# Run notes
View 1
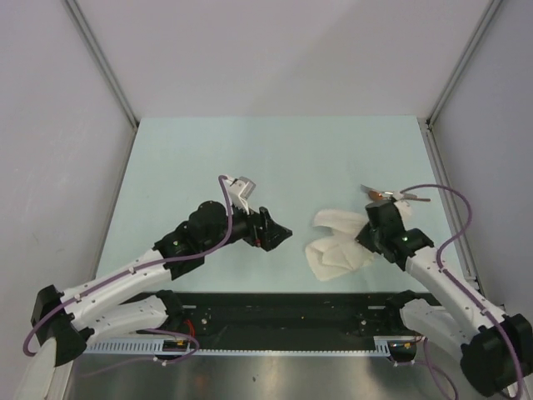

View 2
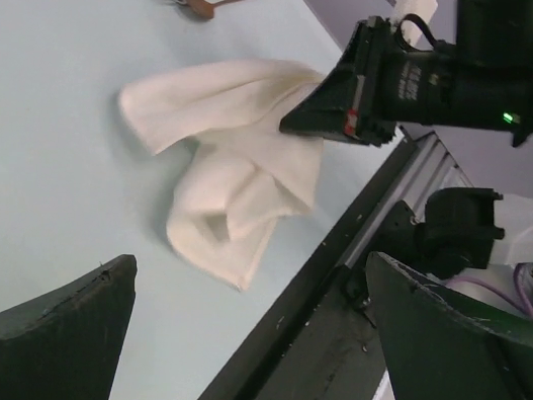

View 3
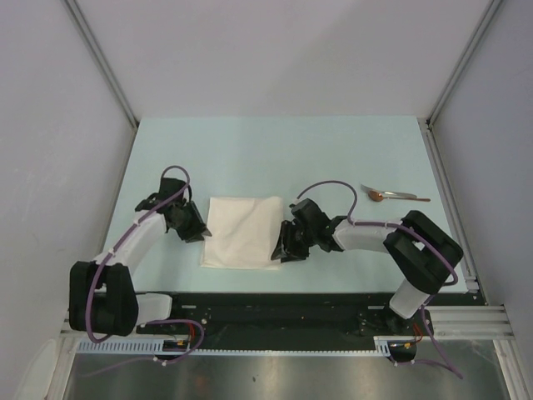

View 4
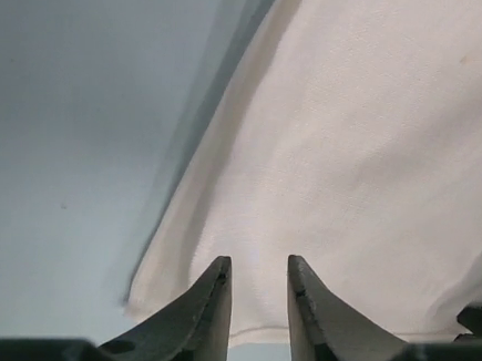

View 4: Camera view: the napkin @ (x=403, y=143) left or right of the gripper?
For the napkin @ (x=403, y=143), it's right.
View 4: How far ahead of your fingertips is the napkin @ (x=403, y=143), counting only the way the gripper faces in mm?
72 mm ahead.
